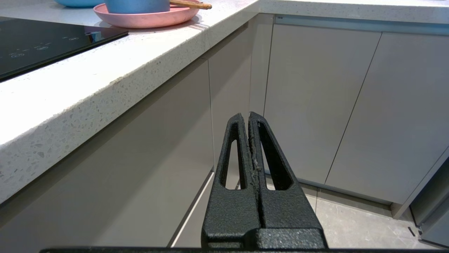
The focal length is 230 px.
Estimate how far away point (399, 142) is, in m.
0.803
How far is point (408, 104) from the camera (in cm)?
72.3
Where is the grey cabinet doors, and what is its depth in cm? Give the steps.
Location: (315, 105)
Opposite edges: (266, 98), (353, 108)
Apparent span = √((353 - 266)² + (108 - 98)²) = 88 px
True span ≈ 30.7 cm
Depth = focal length × true span / apparent span = 230 × 30.7 / 88 = 80.2 cm
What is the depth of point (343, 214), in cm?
98.0
